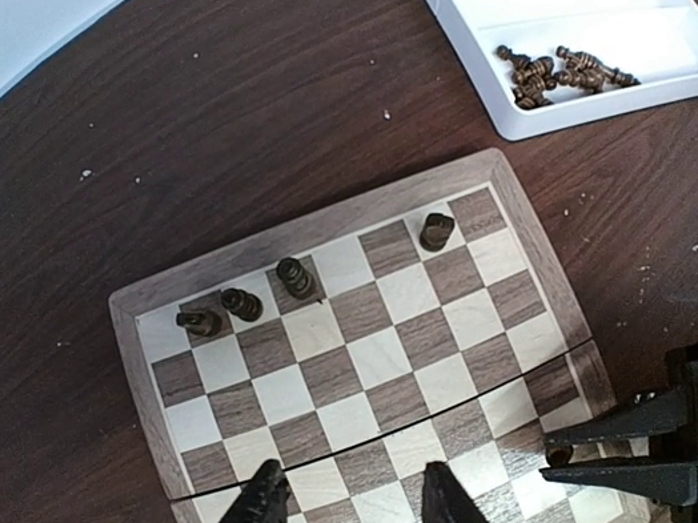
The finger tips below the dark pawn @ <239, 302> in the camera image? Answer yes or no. yes
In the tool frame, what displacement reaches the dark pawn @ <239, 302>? 6.3 cm left, 3.6 cm down, 13.9 cm forward
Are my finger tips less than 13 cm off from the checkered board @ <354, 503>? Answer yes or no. no
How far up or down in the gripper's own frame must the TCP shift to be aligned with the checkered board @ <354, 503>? 14.7 cm down
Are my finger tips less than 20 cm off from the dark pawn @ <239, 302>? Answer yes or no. yes
